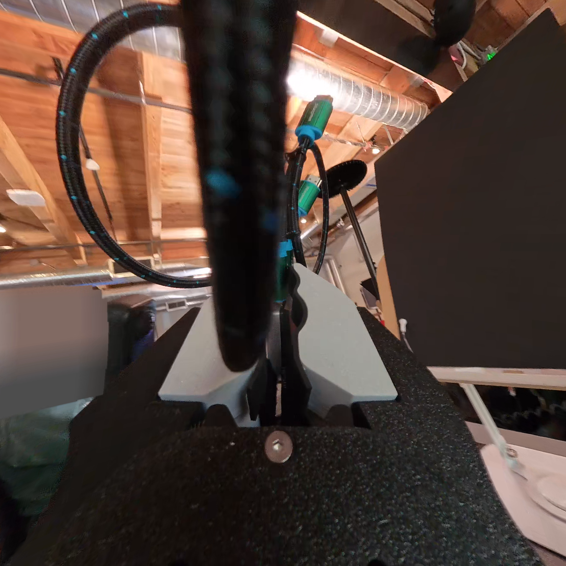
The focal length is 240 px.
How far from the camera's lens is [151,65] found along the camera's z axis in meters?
1.757

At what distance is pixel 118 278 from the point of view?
4146 millimetres

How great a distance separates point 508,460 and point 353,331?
1.509ft

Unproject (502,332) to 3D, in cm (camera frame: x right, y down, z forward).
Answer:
(27.0, 6.2, 29.3)

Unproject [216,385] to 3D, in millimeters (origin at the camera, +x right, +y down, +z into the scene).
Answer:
(-19, 28, 66)

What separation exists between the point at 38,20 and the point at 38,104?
59.34 inches

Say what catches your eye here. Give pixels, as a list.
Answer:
- thick blurred cable (238, 183)

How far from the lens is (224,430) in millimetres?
53

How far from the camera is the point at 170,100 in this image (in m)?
2.364

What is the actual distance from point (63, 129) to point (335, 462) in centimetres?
12.1

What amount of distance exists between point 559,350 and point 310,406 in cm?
33.2

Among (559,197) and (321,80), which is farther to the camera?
(321,80)

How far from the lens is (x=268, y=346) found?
113mm

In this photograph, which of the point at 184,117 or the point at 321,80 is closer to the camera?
the point at 321,80

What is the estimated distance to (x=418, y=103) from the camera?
7.830 ft

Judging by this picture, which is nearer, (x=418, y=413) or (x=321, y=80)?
(x=418, y=413)

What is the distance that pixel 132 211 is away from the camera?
3902mm

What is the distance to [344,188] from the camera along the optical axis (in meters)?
1.724
